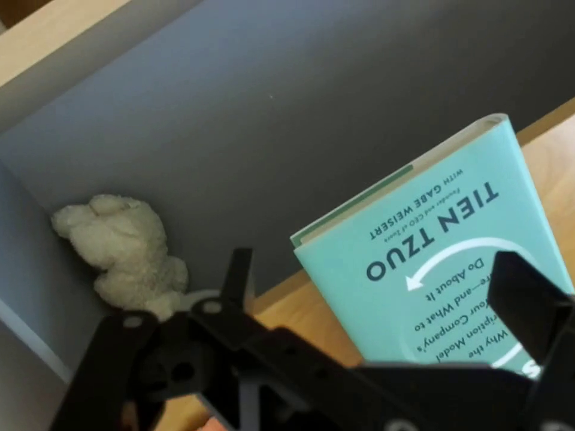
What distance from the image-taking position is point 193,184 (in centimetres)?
51.8

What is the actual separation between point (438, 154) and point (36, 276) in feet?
1.24

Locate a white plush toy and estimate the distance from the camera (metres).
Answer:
(124, 245), 0.450 metres

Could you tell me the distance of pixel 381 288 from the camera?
0.30 meters

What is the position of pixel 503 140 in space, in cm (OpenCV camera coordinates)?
(13.7, -4.8, 27.9)

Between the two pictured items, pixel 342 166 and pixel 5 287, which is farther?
pixel 342 166

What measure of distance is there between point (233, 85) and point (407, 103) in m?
0.21

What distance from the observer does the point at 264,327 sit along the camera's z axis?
0.10 meters

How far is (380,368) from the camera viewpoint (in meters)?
0.09

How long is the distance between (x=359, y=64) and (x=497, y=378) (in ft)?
1.52

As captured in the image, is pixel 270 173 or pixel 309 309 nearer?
pixel 309 309

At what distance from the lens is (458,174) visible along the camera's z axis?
0.922ft

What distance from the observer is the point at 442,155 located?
28.3 cm

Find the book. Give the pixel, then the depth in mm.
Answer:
(345, 257), 285 mm

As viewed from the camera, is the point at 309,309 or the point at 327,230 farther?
the point at 309,309

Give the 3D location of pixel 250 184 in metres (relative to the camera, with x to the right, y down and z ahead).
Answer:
(-0.044, -0.038, 0.528)

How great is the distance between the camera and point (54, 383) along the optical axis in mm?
499

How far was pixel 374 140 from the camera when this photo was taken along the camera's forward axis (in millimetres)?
534

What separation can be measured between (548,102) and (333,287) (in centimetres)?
43.8
